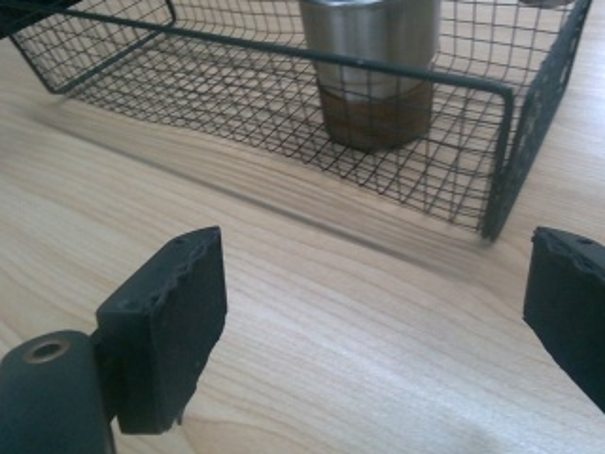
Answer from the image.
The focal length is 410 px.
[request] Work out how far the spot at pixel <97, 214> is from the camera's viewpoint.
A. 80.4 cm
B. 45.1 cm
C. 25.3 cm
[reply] C
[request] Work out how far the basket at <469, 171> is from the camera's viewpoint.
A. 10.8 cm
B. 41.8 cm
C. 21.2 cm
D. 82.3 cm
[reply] C
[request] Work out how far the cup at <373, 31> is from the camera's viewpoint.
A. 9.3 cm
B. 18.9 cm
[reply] B
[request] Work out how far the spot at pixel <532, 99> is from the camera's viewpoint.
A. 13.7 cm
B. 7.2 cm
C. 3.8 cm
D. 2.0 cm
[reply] A
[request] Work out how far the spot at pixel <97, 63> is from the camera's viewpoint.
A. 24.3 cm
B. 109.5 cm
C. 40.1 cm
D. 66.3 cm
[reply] C
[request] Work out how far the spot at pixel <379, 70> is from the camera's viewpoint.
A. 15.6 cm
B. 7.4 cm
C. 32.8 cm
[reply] A
